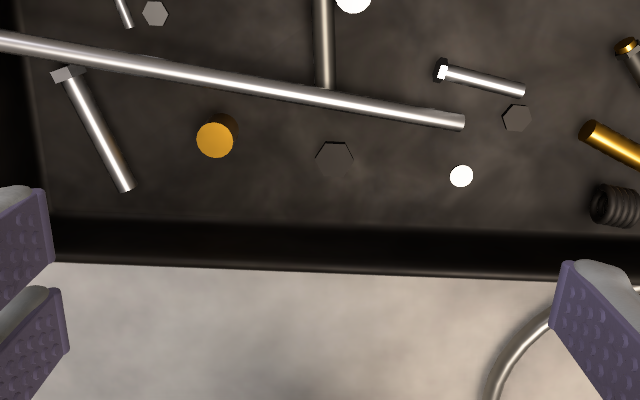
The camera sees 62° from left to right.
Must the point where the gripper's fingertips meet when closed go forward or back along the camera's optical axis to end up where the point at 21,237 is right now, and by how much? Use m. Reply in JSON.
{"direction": "back", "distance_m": 0.018}

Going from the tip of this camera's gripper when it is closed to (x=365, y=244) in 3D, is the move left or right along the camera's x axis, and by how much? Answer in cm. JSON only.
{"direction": "right", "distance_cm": 3.8}

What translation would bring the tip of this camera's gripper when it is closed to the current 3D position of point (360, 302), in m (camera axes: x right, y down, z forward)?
(0.039, 0.071, 0.345)

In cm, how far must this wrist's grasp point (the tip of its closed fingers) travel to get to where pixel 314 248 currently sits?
27.2

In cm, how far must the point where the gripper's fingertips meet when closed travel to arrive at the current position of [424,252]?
28.6

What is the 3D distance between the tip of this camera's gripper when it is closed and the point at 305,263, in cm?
25.4

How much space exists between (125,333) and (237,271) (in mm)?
124

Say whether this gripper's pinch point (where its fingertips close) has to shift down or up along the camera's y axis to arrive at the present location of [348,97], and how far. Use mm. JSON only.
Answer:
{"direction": "up", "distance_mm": 91}

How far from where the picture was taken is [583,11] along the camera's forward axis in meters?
0.38

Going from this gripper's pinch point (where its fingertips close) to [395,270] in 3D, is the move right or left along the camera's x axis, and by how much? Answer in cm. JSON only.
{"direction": "right", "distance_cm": 5.7}

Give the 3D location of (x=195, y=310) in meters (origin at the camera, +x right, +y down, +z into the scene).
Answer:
(-0.111, 0.099, 0.479)

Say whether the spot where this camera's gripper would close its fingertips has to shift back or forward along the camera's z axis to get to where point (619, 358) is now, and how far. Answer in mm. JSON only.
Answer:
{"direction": "back", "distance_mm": 27}

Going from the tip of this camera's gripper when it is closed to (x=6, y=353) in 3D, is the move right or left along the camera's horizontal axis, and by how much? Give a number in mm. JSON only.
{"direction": "left", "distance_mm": 61}

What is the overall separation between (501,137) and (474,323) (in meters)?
0.18

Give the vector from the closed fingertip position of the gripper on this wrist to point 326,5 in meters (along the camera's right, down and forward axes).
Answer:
(0.007, -0.148, 0.222)

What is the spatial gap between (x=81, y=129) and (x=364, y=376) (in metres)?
0.33

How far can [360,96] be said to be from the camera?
1.226ft

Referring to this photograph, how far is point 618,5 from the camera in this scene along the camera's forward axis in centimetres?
37.4

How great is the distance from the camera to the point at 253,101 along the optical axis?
39.9 cm

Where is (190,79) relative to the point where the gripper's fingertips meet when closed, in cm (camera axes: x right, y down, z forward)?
(-8.0, -9.8, 21.4)
